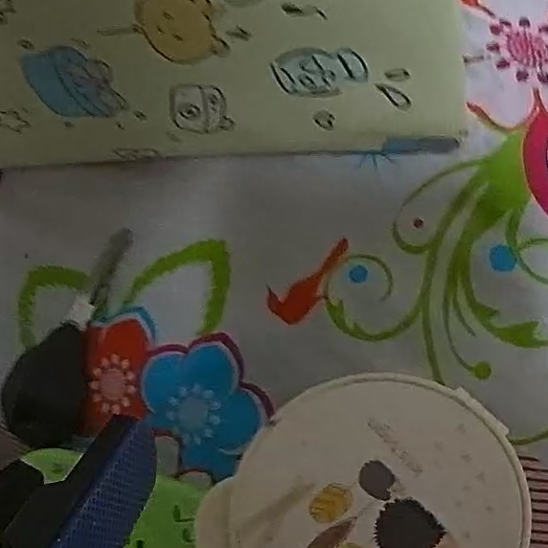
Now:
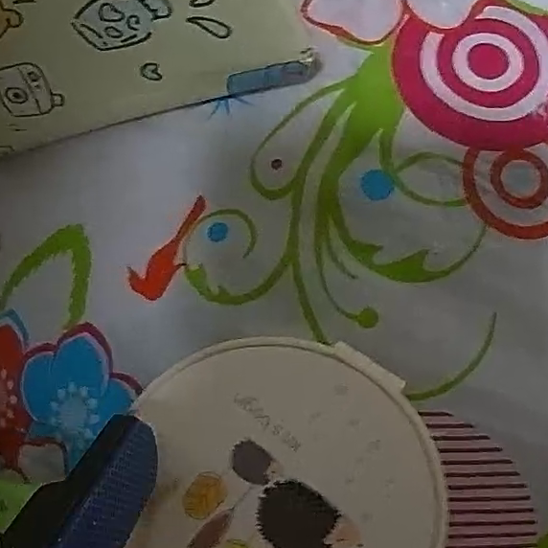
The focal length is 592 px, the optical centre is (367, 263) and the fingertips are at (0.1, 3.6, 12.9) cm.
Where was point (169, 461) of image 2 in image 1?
[301, 469]
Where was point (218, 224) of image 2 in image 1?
[359, 267]
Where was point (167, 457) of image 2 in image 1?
[300, 465]
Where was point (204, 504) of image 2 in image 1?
[330, 510]
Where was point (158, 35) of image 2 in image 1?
[346, 93]
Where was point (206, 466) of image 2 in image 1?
[336, 477]
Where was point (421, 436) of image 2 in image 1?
[518, 475]
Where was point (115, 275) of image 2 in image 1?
[255, 294]
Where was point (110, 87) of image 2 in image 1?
[281, 125]
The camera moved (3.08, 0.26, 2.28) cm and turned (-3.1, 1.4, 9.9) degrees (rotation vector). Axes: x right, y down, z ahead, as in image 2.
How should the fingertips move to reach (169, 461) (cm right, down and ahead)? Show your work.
Match in image 1: (301, 469)
Lens distortion: too large to triangulate
Depth ≈ 11.5 cm
Right of the camera ≈ -4.2 cm
Down from the camera ≈ 4.2 cm
From the fingertips = (right, down, depth) − fingertips = (-4.2, 4.2, 11.5) − (0.1, 3.6, 12.9) = (-4.3, 0.6, -1.4) cm
If I closed now, would that point be between the fingertips? maybe
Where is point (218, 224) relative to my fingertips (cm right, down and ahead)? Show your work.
Match in image 1: (359, 267)
Lens distortion: small
With the camera's turn undone = (359, 267) rotated by (3.1, -1.4, -9.9) degrees = (343, 238)
Disparity in x = 343 − 218 = 125 px
Pixels from centre = 343 − 367 = -24 px
Depth = (focal length × move right − pixels from centre × move ahead) ÷ disparity = (592 × 3.08 − (-24) × 2.28) ÷ 125 = (1823.36 − (-54.72)) ÷ 125 = 1878.08 ÷ 125 = 15.0 cm
Right of the camera = (x − centre x) × depth ÷ focal length = (218 − 367) × 15.0 ÷ 592 = -3.8 cm
Down from the camera = (y − centre y) × depth ÷ focal length = (224 − 263) × 15.0 ÷ 592 = -1.0 cm
From the fingertips = (right, down, depth) − fingertips = (-3.8, -1.0, 15.0) − (0.1, 3.6, 12.9) = (-3.9, -4.6, 2.1) cm
If I closed now, would that point be between the fingertips? no
